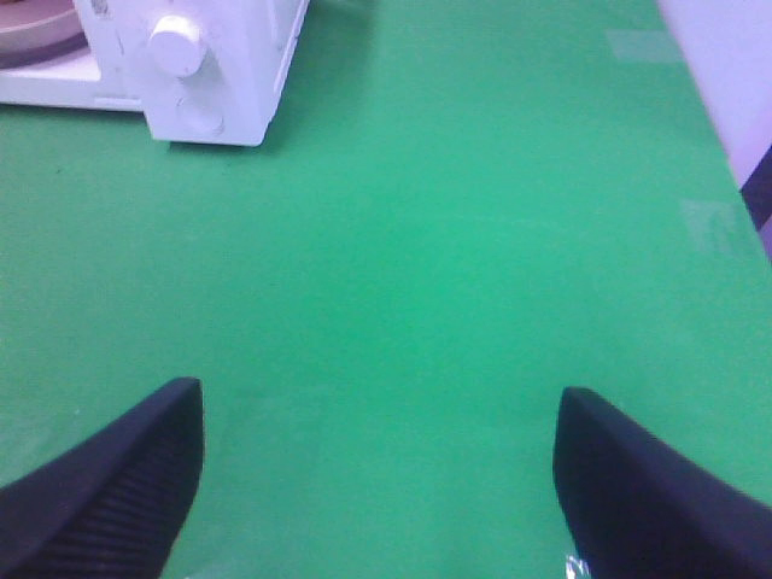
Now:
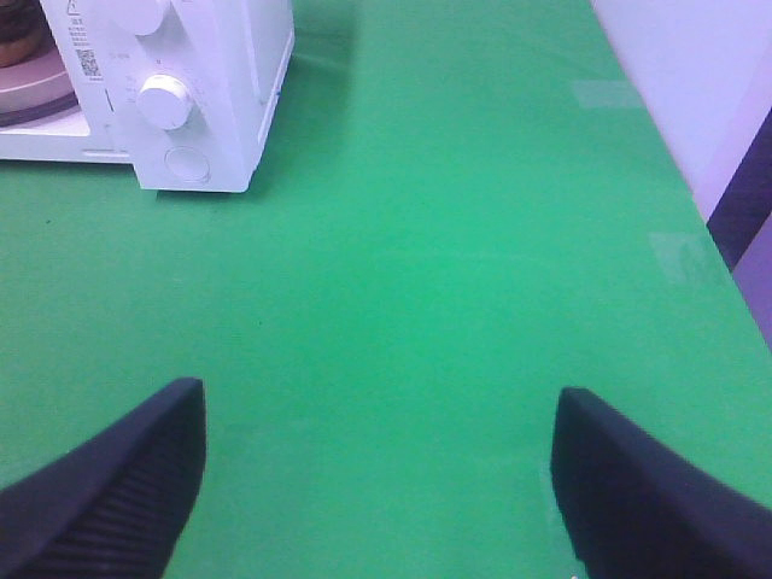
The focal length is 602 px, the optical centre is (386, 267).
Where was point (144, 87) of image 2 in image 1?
[156, 29]
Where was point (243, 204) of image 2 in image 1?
[257, 157]
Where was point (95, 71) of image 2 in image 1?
[106, 10]
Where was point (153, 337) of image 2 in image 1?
[164, 295]
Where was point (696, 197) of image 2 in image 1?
[732, 161]
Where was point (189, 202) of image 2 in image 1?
[202, 153]
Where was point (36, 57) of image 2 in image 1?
out of view
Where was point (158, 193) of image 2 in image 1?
[170, 144]
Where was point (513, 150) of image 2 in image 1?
[541, 106]
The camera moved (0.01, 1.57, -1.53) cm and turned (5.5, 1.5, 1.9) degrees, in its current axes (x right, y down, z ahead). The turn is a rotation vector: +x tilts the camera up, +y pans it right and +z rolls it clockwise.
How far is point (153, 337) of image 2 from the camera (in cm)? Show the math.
In image 1: (164, 295)
Lens distortion: small
Corrected for the turn = (164, 295) rotated by (-5.5, -1.5, -1.9) degrees = (146, 362)
Parallax in y = 362 − 337 = 25 px
Pixels from centre = 362 − 267 = 95 px
Depth = (focal length × move down − pixels from centre × move ahead) ÷ parallax = (602 × 1.57 − 95 × (-1.53)) ÷ 25 = (945.14 − (-145.35)) ÷ 25 = 1090.49 ÷ 25 = 43.6 cm
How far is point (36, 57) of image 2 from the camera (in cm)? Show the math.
In image 1: out of view, so can't triangulate
Depth ≈ 55.2 cm
